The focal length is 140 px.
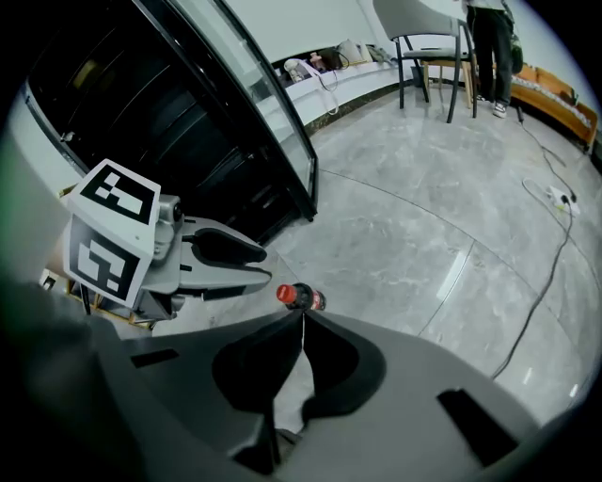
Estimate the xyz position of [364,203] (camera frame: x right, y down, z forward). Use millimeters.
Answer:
(203, -122, 451)

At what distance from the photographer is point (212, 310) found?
1.627ft

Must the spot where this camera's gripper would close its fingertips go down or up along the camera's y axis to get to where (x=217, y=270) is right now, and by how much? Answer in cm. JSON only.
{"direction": "up", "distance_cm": 2.3}

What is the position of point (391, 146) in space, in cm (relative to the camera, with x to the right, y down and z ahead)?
(42.0, -45.0, 54.8)

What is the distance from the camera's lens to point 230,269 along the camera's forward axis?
13.4 centimetres

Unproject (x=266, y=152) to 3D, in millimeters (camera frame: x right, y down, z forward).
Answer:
(-88, -205, 296)

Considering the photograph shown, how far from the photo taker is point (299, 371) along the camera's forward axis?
276 millimetres

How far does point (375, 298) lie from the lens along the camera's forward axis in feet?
0.99

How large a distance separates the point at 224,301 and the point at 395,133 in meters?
1.17

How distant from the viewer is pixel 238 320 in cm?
42.5

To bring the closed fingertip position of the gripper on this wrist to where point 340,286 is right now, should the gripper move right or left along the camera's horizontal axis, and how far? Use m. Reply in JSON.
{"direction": "right", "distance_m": 0.102}

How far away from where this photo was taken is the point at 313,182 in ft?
1.76

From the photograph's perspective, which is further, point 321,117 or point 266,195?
point 321,117

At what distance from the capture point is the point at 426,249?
30.0 cm

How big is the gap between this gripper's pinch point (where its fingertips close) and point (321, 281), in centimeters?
28.8

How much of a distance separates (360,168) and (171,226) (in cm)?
64.2

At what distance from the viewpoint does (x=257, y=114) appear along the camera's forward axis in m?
0.23

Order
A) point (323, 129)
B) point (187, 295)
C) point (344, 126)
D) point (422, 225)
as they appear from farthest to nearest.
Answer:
point (323, 129), point (344, 126), point (422, 225), point (187, 295)

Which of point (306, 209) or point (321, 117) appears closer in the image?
point (306, 209)

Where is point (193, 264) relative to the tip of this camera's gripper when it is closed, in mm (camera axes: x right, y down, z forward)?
(-98, -30, 7)

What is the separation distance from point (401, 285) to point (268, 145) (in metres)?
0.45

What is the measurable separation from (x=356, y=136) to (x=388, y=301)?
87.5cm

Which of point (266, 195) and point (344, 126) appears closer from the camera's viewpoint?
point (266, 195)

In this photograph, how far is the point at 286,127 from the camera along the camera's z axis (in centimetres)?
48.7

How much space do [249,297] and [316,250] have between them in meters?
0.28

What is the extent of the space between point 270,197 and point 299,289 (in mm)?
340

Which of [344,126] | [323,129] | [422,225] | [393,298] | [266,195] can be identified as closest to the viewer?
[393,298]
